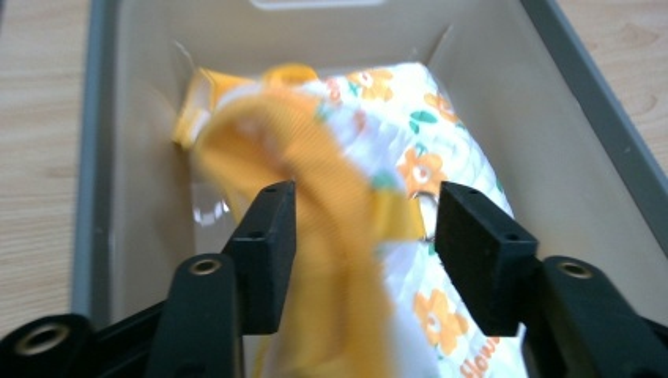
How far away does the spot at (492, 151) sit from the point where this was shot? Use inches. Round it. Use a full sentence.

The spot at (492, 151) lies at roughly 8 inches from the camera.

How far away from the viewer does the spot at (222, 18) sit? Use inches. Round it. Use a full sentence.

The spot at (222, 18) has a depth from the camera of 7 inches.

What's the z-distance of the spot at (506, 255) from the camera? Use inches. Round it. Use a full sentence.

In this image, the depth of the spot at (506, 255) is roughly 3 inches.

i need the depth for the spot at (515, 235)
Use inches. Round it. Use a full sentence.

The image puts the spot at (515, 235) at a depth of 3 inches.

How far would I have to move to get from the spot at (222, 18) to the spot at (648, 35) in a straight line? Use inches. Round it. Use a full sentence.

The spot at (222, 18) and the spot at (648, 35) sit about 14 inches from each other.

I need the actual distance from the spot at (506, 255) to the spot at (492, 151), not the on-screen one. Use inches. Round it. Use a full sentence.

Measured point to point, the spot at (506, 255) and the spot at (492, 151) are 6 inches apart.

As seen in the photo, which lies farther from the camera: the spot at (648, 35) or the spot at (596, 287)? Use a full sentence.

Of the two, the spot at (648, 35) and the spot at (596, 287), the farther is the spot at (648, 35).

